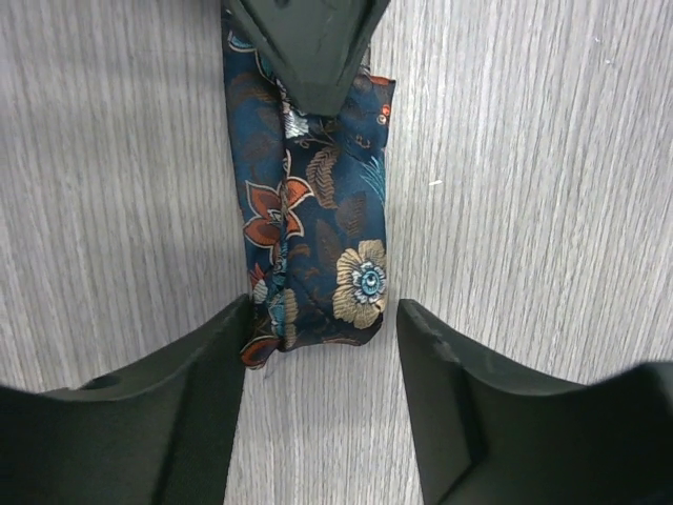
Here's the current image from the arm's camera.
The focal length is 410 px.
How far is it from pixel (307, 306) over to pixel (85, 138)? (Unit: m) 0.092
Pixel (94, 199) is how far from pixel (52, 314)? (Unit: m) 0.048
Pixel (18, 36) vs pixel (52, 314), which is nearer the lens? pixel (18, 36)
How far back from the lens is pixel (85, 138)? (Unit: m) 0.134
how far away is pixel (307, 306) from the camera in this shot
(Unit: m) 0.120
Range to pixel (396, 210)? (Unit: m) 0.148
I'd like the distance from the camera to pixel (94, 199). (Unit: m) 0.140
